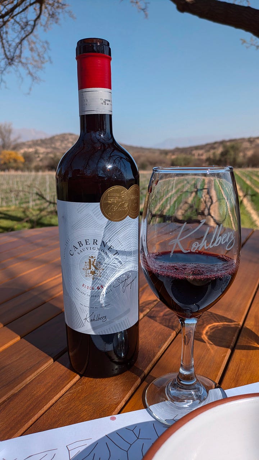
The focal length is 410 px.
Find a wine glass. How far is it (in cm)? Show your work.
Location: (188, 265)
Endpoints: (171, 423), (195, 168)
Apparent size = sqrt((195 - 171)^2 + (423 - 168)^2) = 256 px
Real size ≈ 20.7 cm
Distance from the camera = focal length * real size / apparent size = 410 * 20.7 / 256 = 33.2 cm
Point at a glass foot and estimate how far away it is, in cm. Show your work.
Location: (179, 397)
Endpoints: (146, 403), (221, 389)
Apparent size = sqrt((221 - 146)^2 + (403 - 389)^2) = 76 px
Real size ≈ 6.6 cm
Distance from the camera = focal length * real size / apparent size = 410 * 6.6 / 76 = 35.6 cm
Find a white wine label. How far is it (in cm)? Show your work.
Location: (98, 268)
Endpoints: (88, 203), (108, 333)
Apparent size = sqrt((108 - 88)^2 + (333 - 203)^2) = 132 px
Real size ≈ 11.5 cm
Distance from the camera = focal length * real size / apparent size = 410 * 11.5 / 132 = 35.7 cm
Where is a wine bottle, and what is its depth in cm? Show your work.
Location: (99, 229)
Endpoints: (92, 38), (101, 376)
Apparent size = sqrt((101 - 92)^2 + (376 - 38)^2) = 338 px
Real size ≈ 29.7 cm
Distance from the camera = focal length * real size / apparent size = 410 * 29.7 / 338 = 36.0 cm
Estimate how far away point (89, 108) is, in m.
0.358
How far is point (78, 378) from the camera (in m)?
0.375
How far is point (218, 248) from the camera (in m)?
0.334
